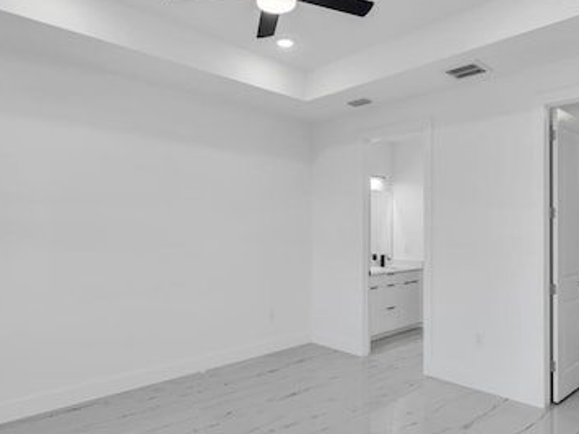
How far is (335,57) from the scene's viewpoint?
4215 mm

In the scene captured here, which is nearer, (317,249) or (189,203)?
(189,203)

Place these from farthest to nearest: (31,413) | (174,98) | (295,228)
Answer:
(295,228) → (174,98) → (31,413)

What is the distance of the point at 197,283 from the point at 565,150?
11.6 feet

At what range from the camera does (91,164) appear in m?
3.92

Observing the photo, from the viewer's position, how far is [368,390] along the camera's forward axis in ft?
12.7

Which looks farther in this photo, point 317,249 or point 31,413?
point 317,249

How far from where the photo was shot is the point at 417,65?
3606 mm

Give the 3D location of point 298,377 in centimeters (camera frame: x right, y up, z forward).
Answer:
(10, -153, 424)

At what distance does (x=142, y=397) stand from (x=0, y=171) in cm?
209

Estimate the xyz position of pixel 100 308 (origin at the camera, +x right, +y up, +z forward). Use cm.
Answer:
(-160, -78, 393)

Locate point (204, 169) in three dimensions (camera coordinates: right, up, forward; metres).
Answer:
(-0.84, 0.47, 4.63)

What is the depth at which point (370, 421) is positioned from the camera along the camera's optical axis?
10.7 ft

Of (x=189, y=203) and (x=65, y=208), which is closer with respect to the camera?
(x=65, y=208)

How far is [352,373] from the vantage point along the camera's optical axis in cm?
436

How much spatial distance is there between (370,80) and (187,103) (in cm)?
178

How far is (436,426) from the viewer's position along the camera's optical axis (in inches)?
124

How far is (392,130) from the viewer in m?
4.61

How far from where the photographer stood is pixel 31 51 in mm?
3560

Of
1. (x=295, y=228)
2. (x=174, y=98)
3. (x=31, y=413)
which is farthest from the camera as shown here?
(x=295, y=228)

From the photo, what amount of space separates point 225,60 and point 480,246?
2.74 meters

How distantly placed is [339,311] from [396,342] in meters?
0.91

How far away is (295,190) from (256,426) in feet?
9.41
